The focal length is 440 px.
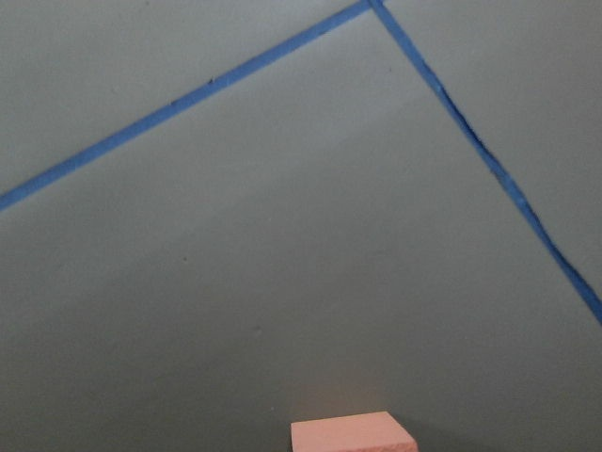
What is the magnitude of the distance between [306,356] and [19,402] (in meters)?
0.18

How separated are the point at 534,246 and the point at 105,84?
1.023ft

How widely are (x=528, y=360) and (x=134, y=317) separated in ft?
0.82

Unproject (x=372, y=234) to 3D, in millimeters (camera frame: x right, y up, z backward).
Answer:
(47, -4, -290)

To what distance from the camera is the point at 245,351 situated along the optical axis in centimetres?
27.4

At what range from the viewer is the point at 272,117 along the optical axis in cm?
30.2

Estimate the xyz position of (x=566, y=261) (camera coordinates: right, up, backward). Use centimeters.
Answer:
(17.7, -2.2, -29.1)

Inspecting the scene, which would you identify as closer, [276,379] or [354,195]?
[276,379]

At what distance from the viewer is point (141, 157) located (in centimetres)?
29.4

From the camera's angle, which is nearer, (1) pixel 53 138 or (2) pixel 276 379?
(2) pixel 276 379

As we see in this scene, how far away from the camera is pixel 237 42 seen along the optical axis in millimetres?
311

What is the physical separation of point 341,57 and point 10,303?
0.897 feet

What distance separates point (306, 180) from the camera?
0.29 meters

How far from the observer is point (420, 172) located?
298 mm

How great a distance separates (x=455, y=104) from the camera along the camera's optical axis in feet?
1.01

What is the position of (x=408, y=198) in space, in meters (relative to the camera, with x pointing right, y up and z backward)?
(0.072, 0.020, -0.295)

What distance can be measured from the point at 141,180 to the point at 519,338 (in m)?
0.27

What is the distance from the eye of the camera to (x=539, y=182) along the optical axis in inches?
11.81

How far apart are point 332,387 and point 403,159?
6.18 inches

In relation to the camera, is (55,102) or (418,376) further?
(55,102)

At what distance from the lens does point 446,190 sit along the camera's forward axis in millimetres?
297
